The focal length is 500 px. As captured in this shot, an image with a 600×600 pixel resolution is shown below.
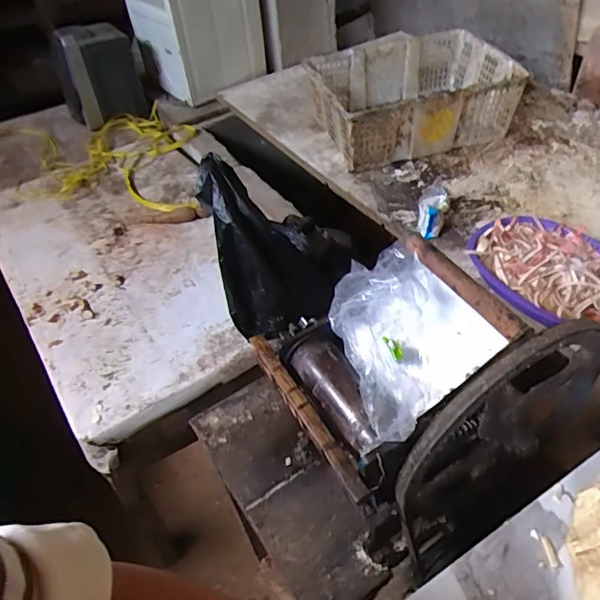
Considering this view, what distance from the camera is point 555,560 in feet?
1.35

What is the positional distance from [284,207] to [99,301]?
18.13 inches

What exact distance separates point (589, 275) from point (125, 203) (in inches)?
40.87

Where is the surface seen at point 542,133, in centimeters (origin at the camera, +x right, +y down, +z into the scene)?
(62.2, -42.8, 128.4)

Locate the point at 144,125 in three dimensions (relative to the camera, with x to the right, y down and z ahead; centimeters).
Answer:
(-47.6, -53.3, 153.1)

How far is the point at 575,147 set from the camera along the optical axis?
4.049 ft

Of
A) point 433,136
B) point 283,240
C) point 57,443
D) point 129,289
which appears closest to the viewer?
point 283,240

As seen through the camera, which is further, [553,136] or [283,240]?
[553,136]

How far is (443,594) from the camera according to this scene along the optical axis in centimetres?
40.0

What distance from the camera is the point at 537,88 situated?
57.93 inches

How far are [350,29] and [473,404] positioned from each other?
75.81 inches

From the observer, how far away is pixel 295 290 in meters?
0.85

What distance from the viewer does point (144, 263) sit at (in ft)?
3.65

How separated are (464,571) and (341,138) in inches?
42.22

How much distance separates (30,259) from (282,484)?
797 millimetres

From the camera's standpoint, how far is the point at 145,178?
1341mm

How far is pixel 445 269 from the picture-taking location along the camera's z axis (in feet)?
1.73

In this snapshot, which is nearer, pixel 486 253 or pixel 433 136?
pixel 486 253

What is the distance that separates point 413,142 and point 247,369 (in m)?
0.69

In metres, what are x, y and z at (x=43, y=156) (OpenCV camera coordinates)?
(-0.744, -0.415, 1.453)

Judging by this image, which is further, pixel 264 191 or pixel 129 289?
pixel 264 191

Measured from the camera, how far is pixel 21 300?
3.459 feet

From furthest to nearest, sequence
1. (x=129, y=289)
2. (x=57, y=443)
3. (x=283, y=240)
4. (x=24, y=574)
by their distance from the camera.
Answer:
(x=57, y=443)
(x=129, y=289)
(x=283, y=240)
(x=24, y=574)
